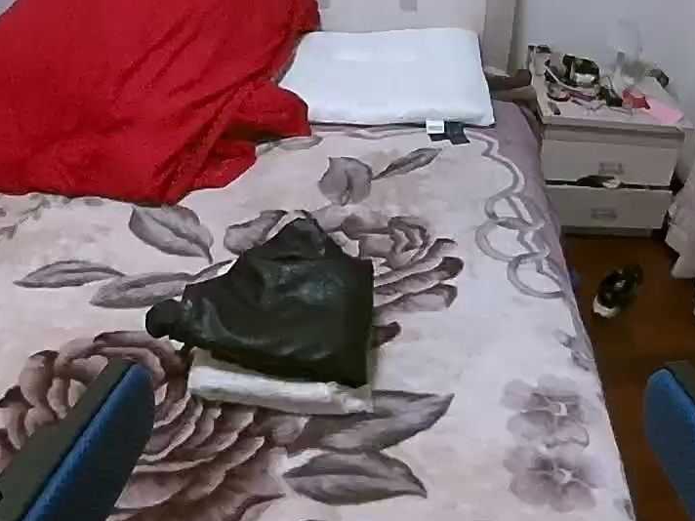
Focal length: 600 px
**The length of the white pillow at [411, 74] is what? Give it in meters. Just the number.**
0.54

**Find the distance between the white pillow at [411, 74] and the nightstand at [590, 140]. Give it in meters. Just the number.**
0.55

